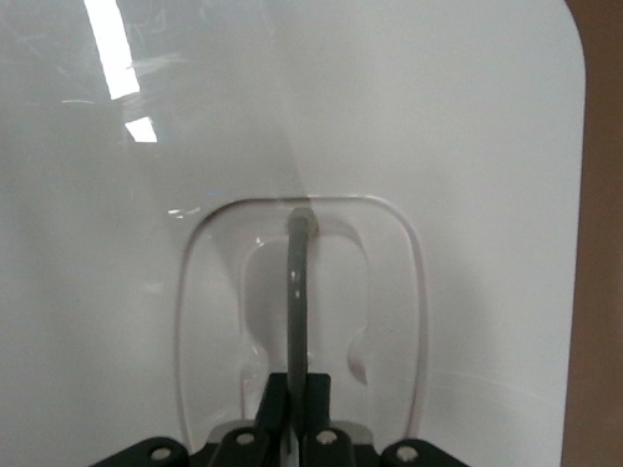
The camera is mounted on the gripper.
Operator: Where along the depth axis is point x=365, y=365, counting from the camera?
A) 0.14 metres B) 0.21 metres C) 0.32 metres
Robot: B
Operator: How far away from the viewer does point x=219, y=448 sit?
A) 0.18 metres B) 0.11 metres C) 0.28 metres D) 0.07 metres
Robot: B
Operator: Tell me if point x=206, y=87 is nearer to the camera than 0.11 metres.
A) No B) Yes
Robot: A
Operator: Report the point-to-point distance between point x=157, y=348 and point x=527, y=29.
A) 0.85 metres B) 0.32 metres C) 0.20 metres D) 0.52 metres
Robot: C
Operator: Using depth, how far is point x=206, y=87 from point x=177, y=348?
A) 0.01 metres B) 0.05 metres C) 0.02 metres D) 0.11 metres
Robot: D
